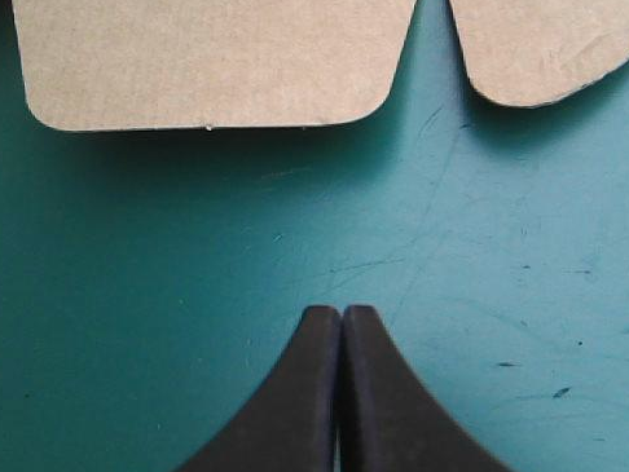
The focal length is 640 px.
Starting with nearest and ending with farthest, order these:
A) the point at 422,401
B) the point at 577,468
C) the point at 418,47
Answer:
1. the point at 422,401
2. the point at 577,468
3. the point at 418,47

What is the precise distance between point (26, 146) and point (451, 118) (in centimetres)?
17.7

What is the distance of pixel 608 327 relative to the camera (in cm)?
21.5

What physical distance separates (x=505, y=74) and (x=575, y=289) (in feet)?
0.268

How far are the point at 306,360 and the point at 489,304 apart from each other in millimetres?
141

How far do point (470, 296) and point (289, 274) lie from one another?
0.216 feet

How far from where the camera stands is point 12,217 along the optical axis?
0.265 metres

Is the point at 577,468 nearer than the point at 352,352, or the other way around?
the point at 352,352

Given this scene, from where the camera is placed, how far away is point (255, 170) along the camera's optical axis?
253 mm

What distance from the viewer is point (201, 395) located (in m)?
0.233

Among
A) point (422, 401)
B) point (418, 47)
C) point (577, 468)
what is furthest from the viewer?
point (418, 47)

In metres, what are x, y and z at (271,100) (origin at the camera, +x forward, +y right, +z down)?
(0.223, -0.015, -0.048)

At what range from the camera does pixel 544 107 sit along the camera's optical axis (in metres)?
0.239

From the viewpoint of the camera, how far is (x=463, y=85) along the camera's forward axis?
0.247 m

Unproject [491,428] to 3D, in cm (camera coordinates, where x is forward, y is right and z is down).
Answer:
(21.4, 5.8, 6.2)

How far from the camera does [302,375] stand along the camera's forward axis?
9.3 centimetres

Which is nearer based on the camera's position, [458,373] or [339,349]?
[339,349]

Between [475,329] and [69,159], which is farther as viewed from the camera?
[69,159]

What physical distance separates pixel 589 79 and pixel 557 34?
0.026 meters

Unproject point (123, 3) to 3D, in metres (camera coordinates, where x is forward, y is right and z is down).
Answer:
(0.249, -0.075, -0.092)

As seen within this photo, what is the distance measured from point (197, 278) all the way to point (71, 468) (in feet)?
0.251

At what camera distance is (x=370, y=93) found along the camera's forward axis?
225mm

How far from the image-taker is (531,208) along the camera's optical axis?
230 millimetres
